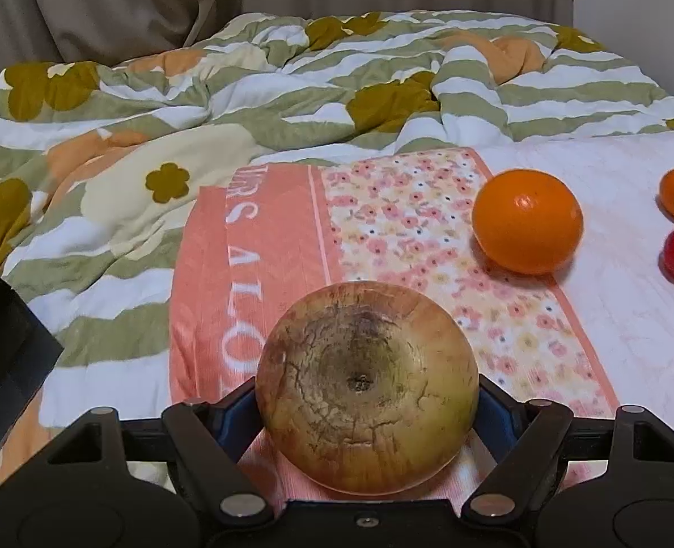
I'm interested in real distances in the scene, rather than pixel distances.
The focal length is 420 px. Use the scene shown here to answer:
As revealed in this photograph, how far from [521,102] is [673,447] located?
78.3 cm

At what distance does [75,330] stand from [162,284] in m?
0.134

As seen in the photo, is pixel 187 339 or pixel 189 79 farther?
pixel 189 79

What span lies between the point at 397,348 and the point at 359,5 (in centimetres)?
137.9

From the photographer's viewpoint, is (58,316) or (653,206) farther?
(58,316)

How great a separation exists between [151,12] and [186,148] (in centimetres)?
74.2

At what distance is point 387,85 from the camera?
707 mm

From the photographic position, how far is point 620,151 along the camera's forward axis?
0.273m

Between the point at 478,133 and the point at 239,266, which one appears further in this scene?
the point at 478,133

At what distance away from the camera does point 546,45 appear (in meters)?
0.833

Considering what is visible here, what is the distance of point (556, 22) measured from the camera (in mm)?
1147

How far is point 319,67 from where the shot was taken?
822 mm

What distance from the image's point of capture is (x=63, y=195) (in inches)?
23.11

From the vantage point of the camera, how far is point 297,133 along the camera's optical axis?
63.3cm

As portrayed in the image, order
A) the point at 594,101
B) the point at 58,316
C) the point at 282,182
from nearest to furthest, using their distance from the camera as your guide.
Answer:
the point at 282,182
the point at 58,316
the point at 594,101

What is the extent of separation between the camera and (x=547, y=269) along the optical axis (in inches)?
7.52

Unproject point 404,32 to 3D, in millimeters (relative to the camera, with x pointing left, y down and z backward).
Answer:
(-156, -601, -922)

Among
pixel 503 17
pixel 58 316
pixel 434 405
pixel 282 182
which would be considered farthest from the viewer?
pixel 503 17

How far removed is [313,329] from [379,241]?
11.9cm

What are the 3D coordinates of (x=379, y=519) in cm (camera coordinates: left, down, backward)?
(-0.6, 3.9, -5.9)

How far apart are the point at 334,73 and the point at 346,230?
26.36 inches

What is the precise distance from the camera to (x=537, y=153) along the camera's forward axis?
274 millimetres

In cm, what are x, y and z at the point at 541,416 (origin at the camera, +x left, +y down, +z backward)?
(-5.0, 3.5, -9.3)
